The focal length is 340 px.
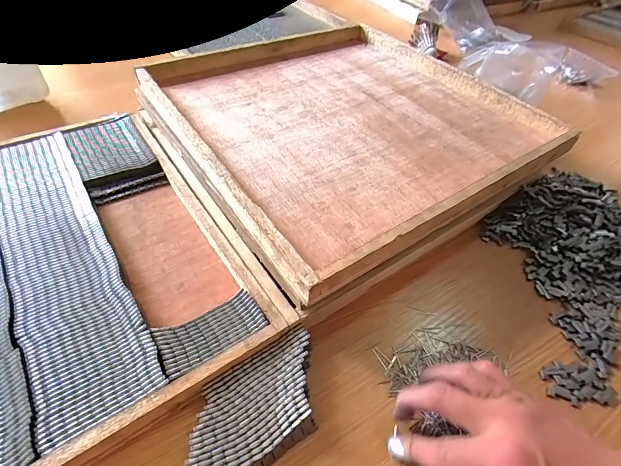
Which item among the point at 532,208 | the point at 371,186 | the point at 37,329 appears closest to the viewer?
the point at 37,329

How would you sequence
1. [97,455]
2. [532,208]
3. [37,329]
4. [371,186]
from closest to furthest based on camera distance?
1. [97,455]
2. [37,329]
3. [371,186]
4. [532,208]

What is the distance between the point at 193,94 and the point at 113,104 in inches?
9.04

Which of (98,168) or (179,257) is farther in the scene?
(98,168)

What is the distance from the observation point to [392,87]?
1.633 ft

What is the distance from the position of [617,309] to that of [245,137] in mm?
427

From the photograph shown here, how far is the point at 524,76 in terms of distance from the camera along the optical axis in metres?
0.443

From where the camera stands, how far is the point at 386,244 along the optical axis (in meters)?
0.272

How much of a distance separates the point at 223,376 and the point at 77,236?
20.5 centimetres

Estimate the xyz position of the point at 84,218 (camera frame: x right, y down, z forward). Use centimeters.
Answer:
(-23.0, -1.5, 34.9)

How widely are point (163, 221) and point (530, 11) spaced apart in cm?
122.4

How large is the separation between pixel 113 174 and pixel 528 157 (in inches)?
18.18

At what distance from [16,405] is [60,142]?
0.319 meters

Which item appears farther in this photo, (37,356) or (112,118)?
(112,118)

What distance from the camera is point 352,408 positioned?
0.881 ft

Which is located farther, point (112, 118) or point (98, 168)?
point (112, 118)

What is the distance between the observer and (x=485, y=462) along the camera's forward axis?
202 mm

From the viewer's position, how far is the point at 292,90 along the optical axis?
18.55 inches

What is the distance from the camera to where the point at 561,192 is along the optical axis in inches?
16.02

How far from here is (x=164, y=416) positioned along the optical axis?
25.2cm

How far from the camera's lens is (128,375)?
25.2cm

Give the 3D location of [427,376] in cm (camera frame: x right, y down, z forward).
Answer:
(8.5, 10.5, 25.0)

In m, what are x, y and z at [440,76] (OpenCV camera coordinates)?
(0.196, -0.236, 0.518)
